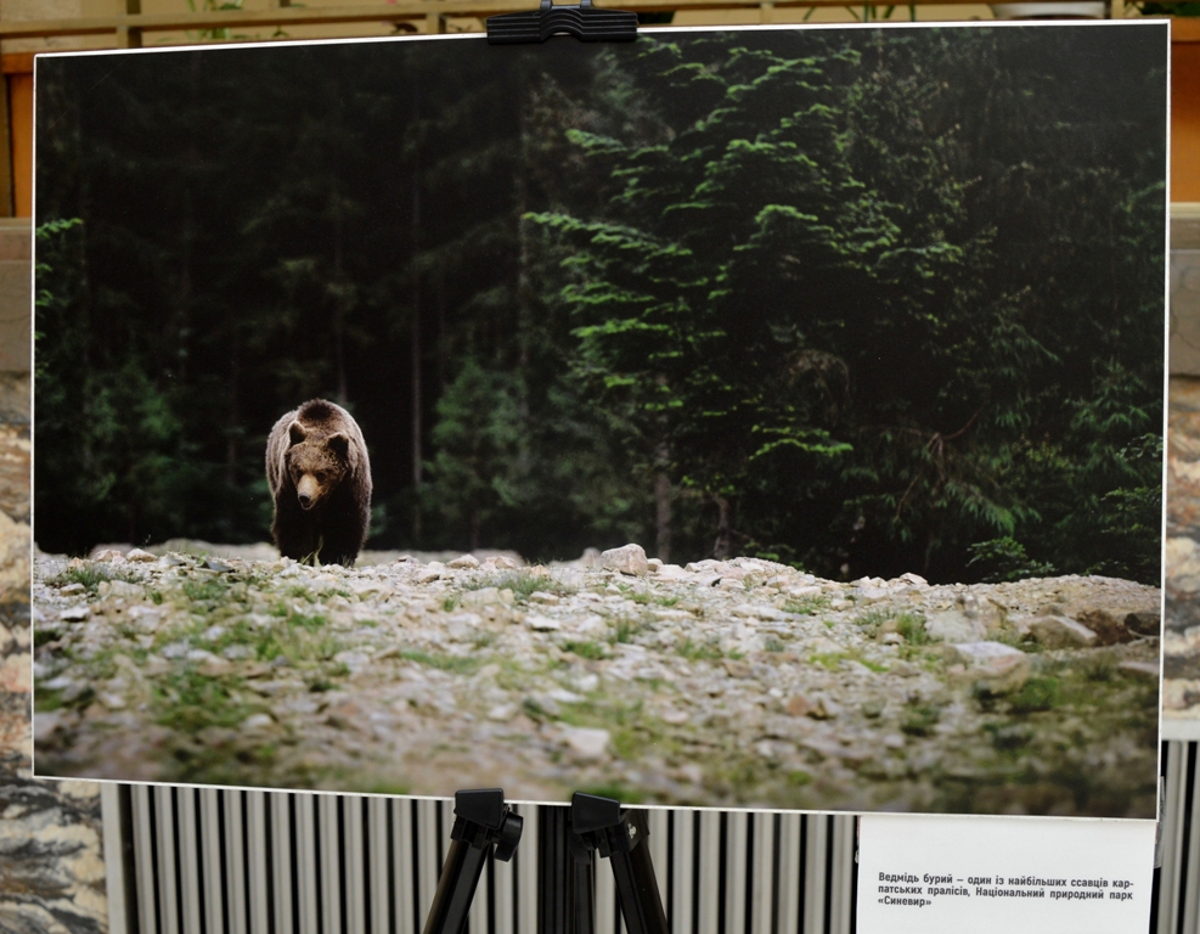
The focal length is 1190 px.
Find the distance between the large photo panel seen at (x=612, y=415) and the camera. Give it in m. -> The distance from the camera to the large photo panel seen at (x=612, y=415) comes out to 0.948 metres.
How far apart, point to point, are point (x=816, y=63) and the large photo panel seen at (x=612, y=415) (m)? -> Measured point to point, point (x=816, y=63) and the large photo panel seen at (x=612, y=415) are 0.313 metres apart.
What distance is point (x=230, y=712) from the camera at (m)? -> Point (x=230, y=712) lies at roughly 0.976 metres from the camera.
